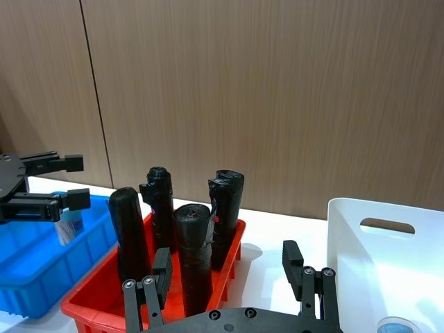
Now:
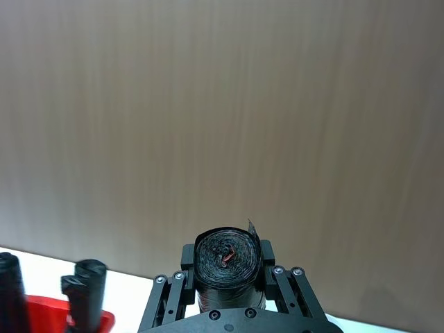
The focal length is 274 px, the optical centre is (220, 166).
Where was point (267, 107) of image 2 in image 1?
[371, 31]
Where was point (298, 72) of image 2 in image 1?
out of view
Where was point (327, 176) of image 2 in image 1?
[433, 93]
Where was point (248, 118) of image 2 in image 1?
[351, 46]
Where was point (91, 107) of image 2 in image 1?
[202, 54]
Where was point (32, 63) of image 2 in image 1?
[151, 21]
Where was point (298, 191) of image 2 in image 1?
[401, 112]
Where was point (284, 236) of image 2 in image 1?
[384, 159]
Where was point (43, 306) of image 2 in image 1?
hidden
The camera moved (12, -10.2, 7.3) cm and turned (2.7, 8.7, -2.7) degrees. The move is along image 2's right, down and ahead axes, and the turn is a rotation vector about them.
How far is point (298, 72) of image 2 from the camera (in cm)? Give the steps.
Match in image 1: out of view, so can't triangulate
Depth by eye ≈ 40.7 cm
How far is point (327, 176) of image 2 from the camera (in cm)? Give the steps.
Match in image 1: (433, 93)
Lens distortion: small
Corrected for the turn = (433, 93) rotated by (-2.7, -8.7, 2.7) degrees = (374, 121)
Shift in y = 121 - 176 = -55 px
Pixels from centre = 121 - 166 = -45 px
Depth = (focal length × move down - pixels from centre × move ahead) / shift = (274 × (-10.2) - (-45) × 7.3) / (-55) = (-2794.8 - (-328.5)) / (-55) = -2466.3 / (-55) = 44.8 cm
